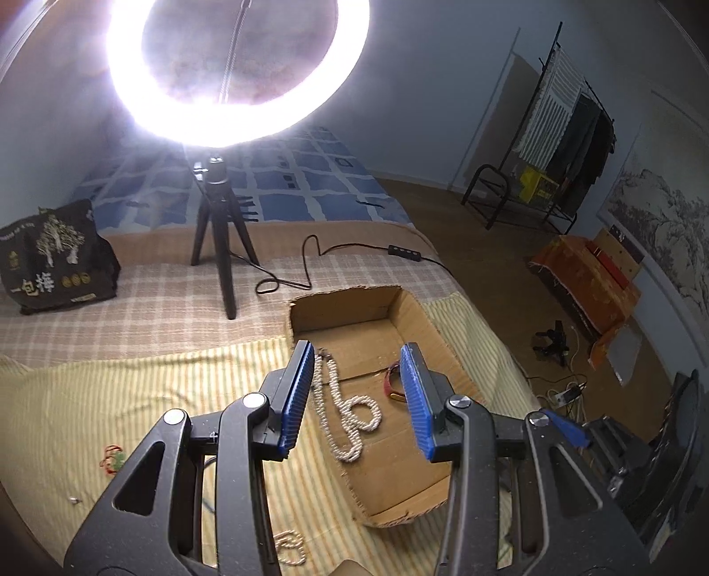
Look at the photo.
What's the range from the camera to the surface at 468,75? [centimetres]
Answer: 134.8
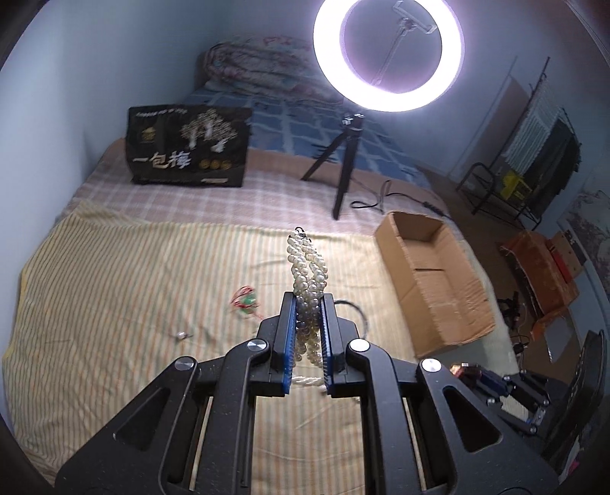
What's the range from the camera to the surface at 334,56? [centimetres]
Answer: 26.7
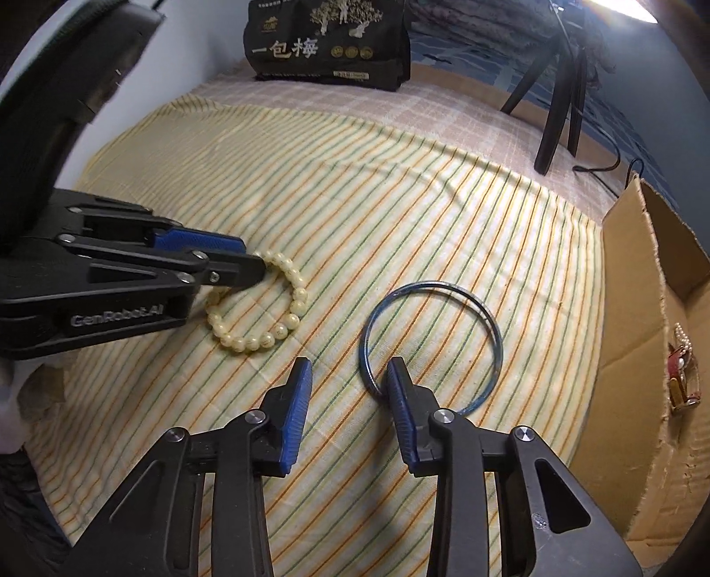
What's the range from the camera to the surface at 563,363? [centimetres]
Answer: 11.3
